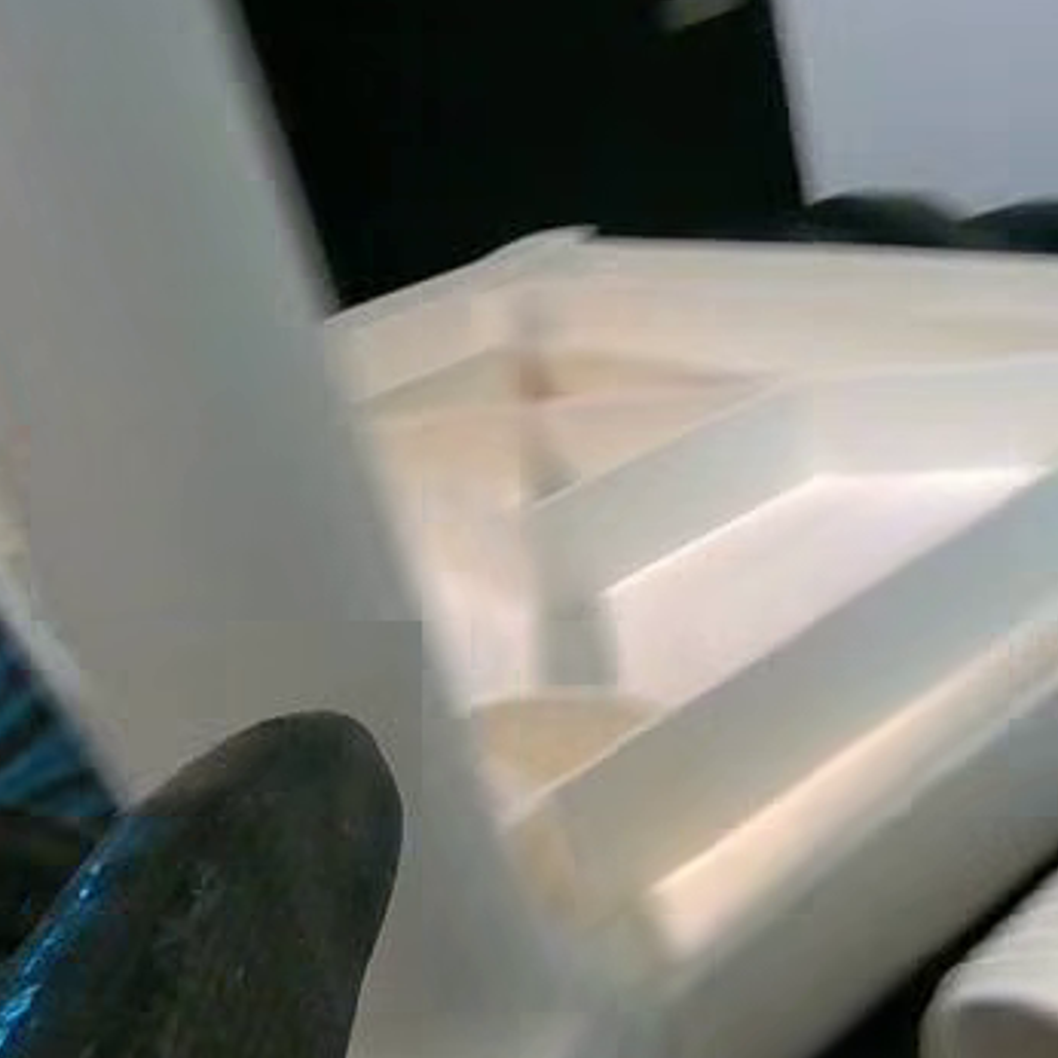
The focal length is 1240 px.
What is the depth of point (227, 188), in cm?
9.8
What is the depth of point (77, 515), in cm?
10.3
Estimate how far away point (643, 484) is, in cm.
35.2
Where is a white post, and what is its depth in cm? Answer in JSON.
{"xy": [1, 7], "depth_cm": 8.8}
